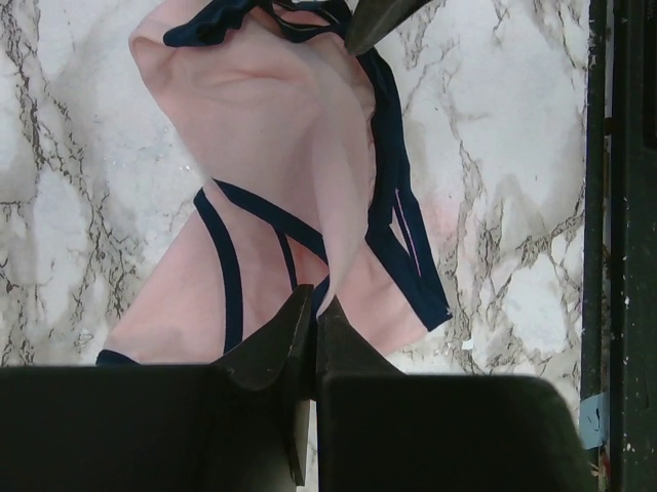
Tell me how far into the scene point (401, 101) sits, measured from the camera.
0.227 m.
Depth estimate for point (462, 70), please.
0.233 m.
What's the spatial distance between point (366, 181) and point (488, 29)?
0.125 m.
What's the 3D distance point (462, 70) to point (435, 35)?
0.025 m.
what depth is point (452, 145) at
0.231 m.
